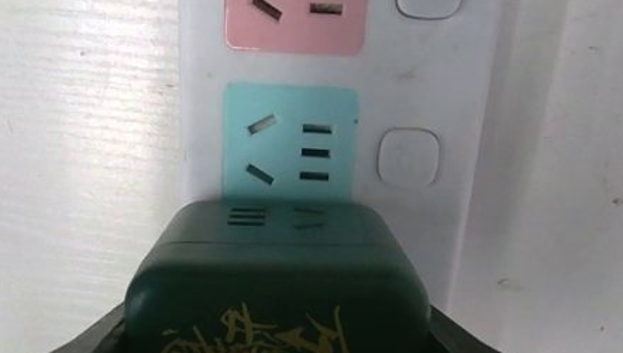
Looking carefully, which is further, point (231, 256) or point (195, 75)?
point (195, 75)

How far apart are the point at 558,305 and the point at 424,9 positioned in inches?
4.31

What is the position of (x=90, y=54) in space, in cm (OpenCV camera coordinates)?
(-6.8, -3.7, 18.7)

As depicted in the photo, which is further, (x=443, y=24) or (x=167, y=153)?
(x=167, y=153)

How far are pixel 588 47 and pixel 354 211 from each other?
0.08m

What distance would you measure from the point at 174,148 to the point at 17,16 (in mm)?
61

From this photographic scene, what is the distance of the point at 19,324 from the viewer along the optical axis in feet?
0.71

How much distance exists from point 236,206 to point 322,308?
5.3 cm

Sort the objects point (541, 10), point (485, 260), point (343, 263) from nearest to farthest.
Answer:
point (343, 263)
point (541, 10)
point (485, 260)

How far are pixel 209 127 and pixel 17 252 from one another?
10.1 cm

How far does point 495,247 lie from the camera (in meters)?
0.20

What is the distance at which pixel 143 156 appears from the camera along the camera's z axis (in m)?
0.20

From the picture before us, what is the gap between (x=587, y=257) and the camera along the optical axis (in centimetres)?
19.5

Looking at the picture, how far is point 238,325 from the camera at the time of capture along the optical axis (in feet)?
0.35

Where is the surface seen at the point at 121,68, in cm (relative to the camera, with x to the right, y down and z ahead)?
(-5.9, -3.3, 18.8)

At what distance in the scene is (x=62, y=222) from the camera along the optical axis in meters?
0.20

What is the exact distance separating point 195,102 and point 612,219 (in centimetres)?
13.1

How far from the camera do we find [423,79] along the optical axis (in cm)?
15.6

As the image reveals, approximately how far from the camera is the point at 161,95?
190mm

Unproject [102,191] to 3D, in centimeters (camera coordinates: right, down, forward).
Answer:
(-7.0, 0.5, 20.0)

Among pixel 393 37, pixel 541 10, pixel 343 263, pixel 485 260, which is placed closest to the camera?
pixel 343 263

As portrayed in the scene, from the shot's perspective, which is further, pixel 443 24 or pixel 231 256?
pixel 443 24

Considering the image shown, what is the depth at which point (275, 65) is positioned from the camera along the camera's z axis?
0.15m
